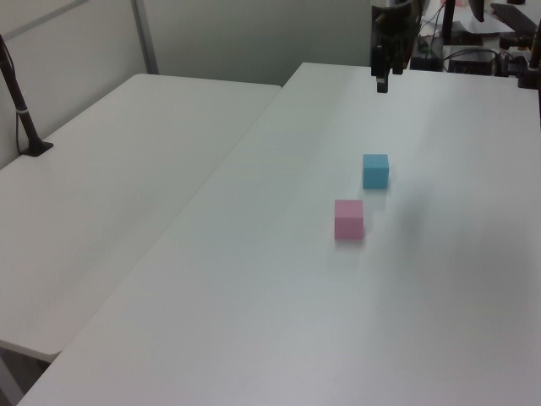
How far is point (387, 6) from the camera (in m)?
0.964
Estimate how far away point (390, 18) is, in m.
0.981
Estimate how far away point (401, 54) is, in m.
1.089
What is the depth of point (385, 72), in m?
1.030
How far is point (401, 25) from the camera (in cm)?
99.1
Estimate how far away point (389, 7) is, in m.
0.975
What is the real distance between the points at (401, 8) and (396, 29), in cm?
4.2
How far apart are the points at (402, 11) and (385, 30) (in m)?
0.046
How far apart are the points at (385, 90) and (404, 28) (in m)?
0.126
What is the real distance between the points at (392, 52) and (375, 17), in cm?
7.6
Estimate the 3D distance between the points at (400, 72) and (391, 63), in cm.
10.0
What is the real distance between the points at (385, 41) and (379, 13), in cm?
5.4
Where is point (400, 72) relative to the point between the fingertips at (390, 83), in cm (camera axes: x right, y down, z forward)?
2.5, -2.9, 2.2
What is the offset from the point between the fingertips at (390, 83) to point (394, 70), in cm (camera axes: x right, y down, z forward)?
1.4, -3.4, 2.7
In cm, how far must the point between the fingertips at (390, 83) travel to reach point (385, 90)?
5.0
